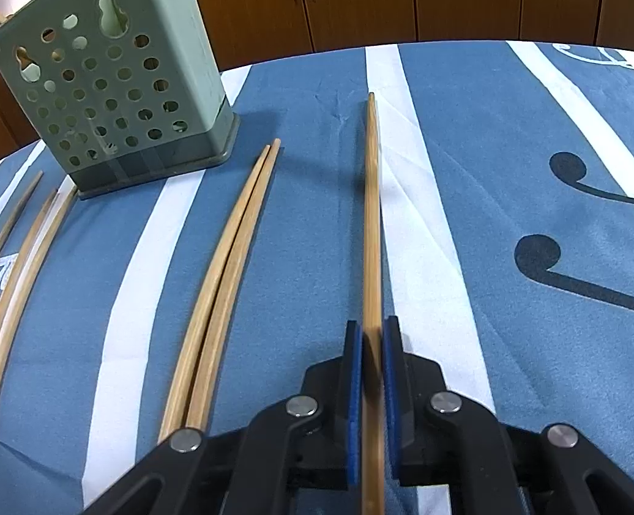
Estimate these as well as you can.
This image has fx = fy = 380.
The camera sees point x=383, y=72 at a depth of 26 centimetres.
Along the camera's viewing axis, point x=576, y=354 is 11 centimetres out.
Point x=92, y=316 appears at a camera distance of 17 centimetres.
The camera's distance to point x=546, y=3 comes out to 97 centimetres.
Measured from the camera, point x=174, y=117 is 19 centimetres away.
The camera sees point x=131, y=205 at a depth of 22 centimetres.
Along the camera's viewing axis, point x=276, y=351 is 14 centimetres out.
